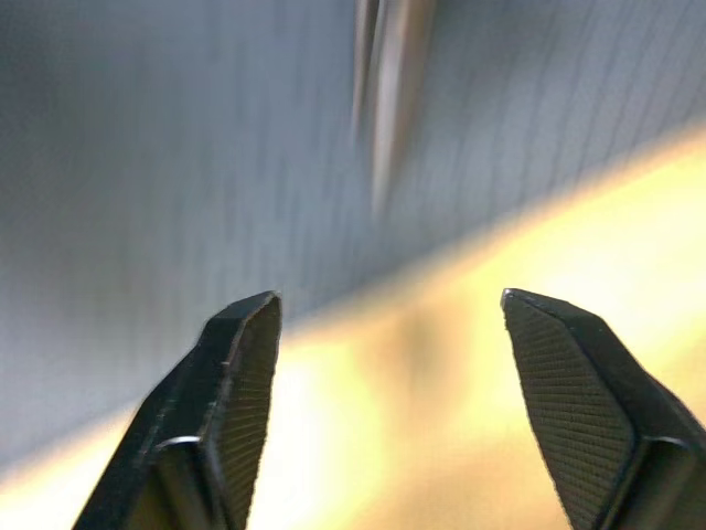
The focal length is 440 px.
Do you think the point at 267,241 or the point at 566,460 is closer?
the point at 566,460

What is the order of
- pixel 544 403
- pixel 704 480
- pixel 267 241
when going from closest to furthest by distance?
1. pixel 704 480
2. pixel 544 403
3. pixel 267 241

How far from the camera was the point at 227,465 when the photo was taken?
6.6 cm

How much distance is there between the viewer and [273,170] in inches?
7.84

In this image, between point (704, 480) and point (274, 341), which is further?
point (274, 341)

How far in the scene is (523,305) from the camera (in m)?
0.095

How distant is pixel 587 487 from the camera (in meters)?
0.069

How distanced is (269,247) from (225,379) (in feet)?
0.545

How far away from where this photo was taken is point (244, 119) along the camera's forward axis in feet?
0.584

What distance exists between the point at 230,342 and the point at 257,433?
2.0cm

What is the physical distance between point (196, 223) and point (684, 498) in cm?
19.4

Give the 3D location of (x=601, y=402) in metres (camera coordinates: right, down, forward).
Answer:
(0.038, 0.021, 0.066)

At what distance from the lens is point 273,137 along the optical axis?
7.39 inches

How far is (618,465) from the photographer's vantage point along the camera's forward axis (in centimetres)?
6.2

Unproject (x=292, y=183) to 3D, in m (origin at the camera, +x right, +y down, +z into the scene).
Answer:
(-0.028, -0.040, 0.208)

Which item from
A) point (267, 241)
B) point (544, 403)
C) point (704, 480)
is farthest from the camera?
point (267, 241)

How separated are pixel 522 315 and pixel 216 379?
66mm

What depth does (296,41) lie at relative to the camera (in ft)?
0.533

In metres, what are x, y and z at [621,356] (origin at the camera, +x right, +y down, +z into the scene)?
(0.044, 0.014, 0.070)

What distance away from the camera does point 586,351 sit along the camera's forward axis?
2.78 inches

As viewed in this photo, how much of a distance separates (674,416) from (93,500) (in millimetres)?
80

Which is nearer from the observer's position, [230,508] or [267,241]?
[230,508]
